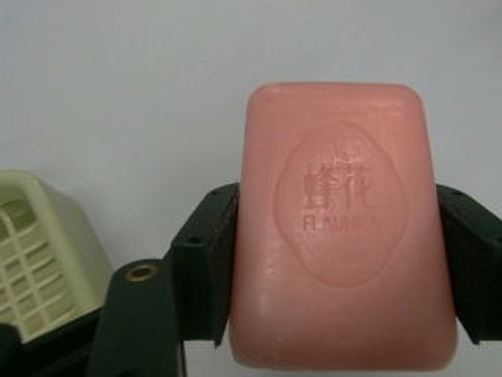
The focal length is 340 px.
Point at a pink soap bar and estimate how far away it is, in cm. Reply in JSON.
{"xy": [344, 305], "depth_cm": 6.7}
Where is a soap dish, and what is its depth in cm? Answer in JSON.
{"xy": [36, 263], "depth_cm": 15.3}
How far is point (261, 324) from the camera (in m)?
0.068
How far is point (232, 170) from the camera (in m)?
0.195
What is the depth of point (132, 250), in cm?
17.4
